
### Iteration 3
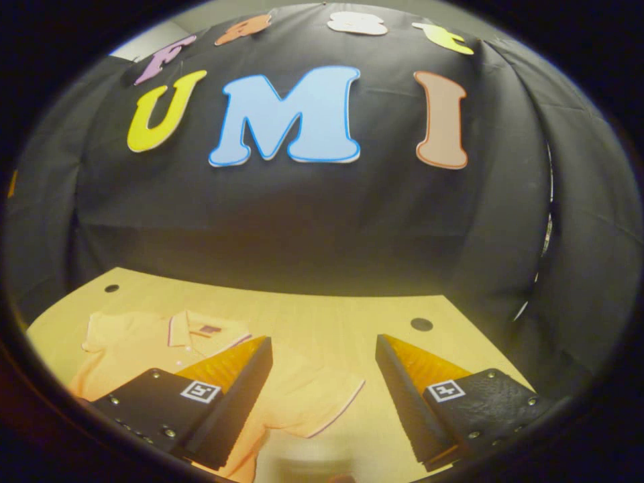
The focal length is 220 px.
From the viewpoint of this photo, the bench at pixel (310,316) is 429mm away.
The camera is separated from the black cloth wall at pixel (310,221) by 457mm.

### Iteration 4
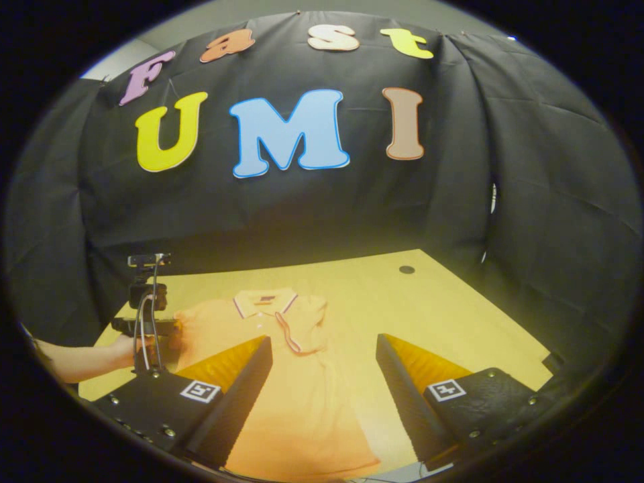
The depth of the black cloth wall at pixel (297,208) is 642mm.
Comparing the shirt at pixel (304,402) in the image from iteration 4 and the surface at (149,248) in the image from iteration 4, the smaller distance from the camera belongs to the shirt at pixel (304,402) in the image from iteration 4.
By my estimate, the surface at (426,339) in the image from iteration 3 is 341mm from the camera.

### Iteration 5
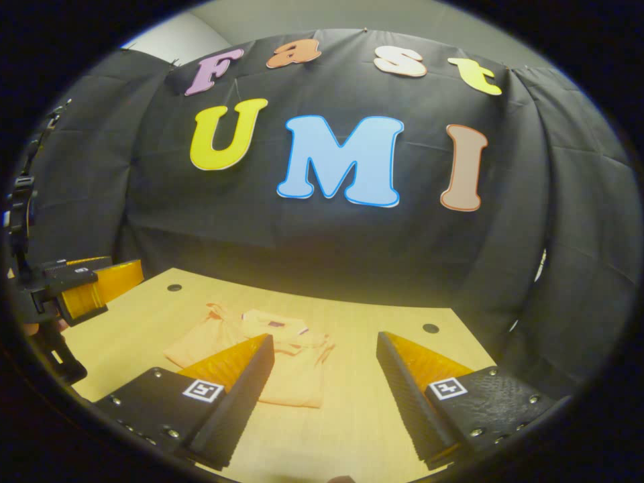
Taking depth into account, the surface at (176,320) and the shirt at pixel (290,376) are 342mm apart.
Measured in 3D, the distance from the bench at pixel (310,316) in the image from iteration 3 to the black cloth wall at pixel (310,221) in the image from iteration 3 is 229mm.
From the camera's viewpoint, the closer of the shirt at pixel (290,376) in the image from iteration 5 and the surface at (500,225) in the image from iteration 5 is the shirt at pixel (290,376) in the image from iteration 5.
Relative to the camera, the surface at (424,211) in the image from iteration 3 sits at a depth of 445mm.
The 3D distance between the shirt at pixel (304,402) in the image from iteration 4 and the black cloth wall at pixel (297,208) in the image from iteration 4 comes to 566mm.
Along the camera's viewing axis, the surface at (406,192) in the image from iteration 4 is 667mm out.
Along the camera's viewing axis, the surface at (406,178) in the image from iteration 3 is 418mm out.
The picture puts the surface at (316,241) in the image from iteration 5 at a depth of 617mm.
